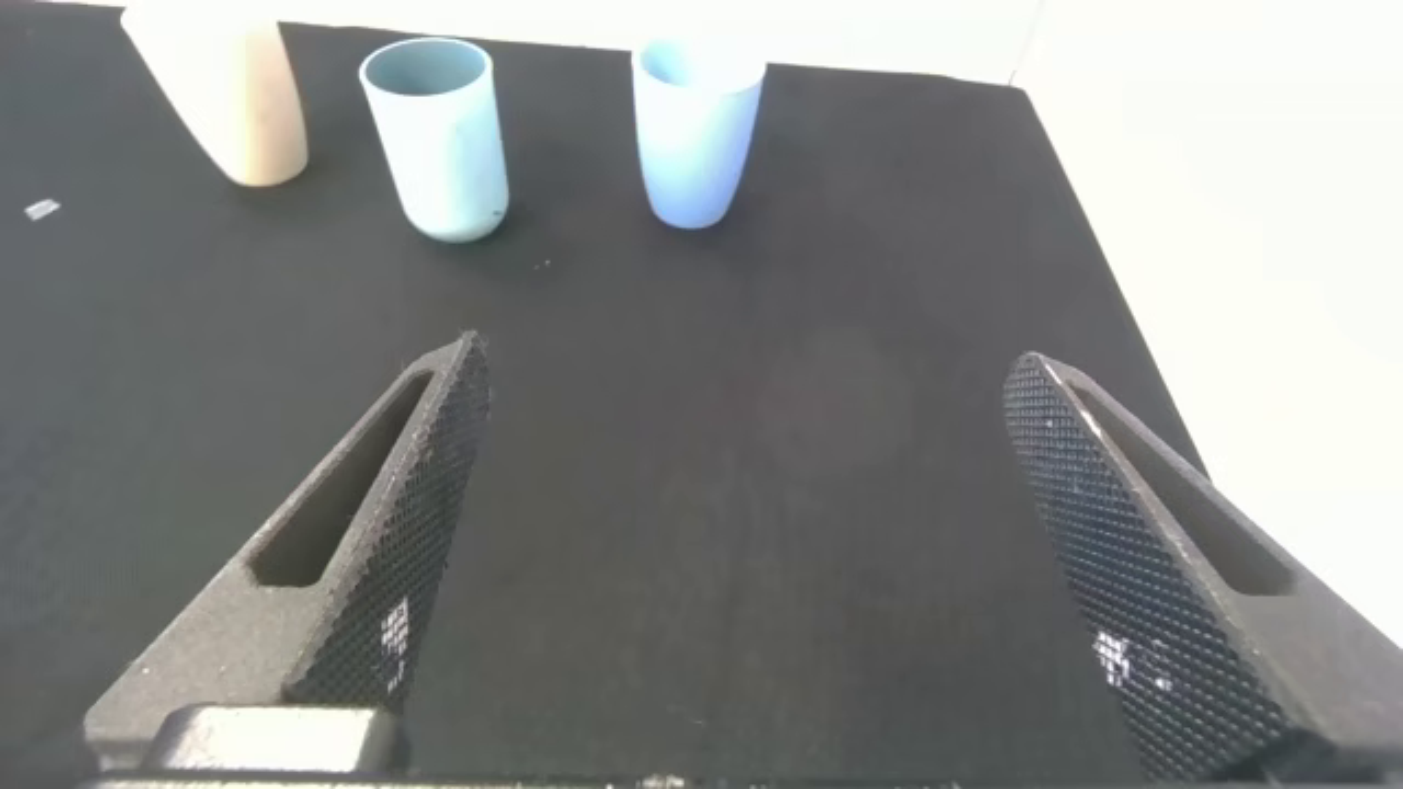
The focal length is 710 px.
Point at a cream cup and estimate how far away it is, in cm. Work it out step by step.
Position in the image: (226, 84)
Edges: (175, 112), (283, 45)
Span in the image = sqrt((283 - 175)^2 + (112 - 45)^2) = 127 px
Real span ≈ 7.9 cm
Depth = focal length * real span / span in the image = 710 * 7.9 / 127 = 44.2 cm
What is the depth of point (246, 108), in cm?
43.8
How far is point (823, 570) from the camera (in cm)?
32.4
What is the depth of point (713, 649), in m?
0.298
